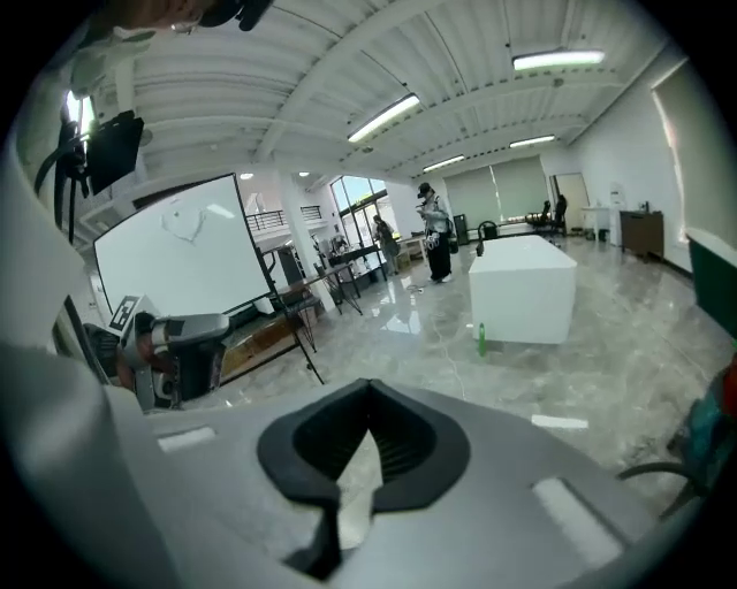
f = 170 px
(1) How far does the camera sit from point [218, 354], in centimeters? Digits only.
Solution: 16.3
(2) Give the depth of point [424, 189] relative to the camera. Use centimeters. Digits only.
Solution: 223.9
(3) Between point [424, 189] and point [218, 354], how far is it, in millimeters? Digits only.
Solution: 2784
